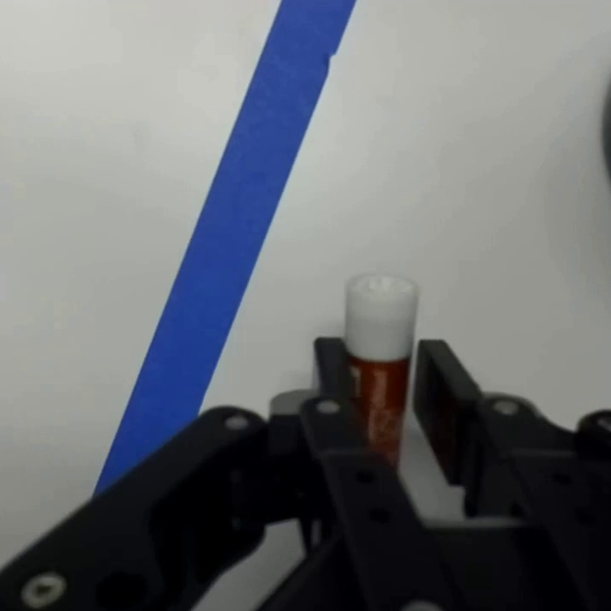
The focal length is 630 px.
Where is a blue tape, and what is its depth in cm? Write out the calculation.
Pixel: (230, 200)
Opposite edges: (193, 233), (257, 257)
Span in the image = √((257 − 193)² + (257 − 233)²) = 68 px
True span ≈ 2.3 cm
Depth = focal length × true span / span in the image = 630 × 2.3 / 68 = 21.3 cm
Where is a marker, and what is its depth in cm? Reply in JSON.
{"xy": [383, 296], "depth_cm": 15.6}
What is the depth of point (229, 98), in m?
0.211
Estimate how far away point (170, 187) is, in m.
0.212
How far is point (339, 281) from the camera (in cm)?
20.9
